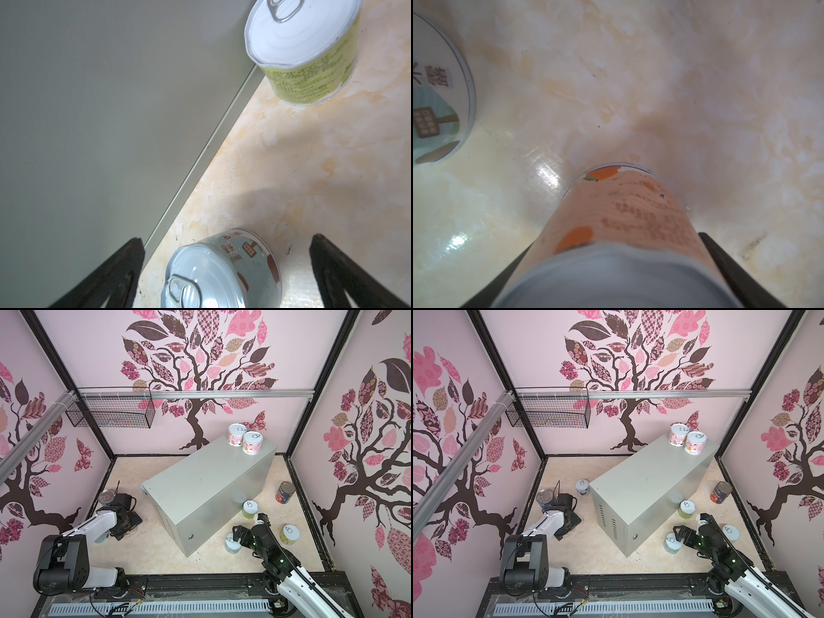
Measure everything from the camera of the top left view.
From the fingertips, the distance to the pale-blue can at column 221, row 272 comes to 30 mm.
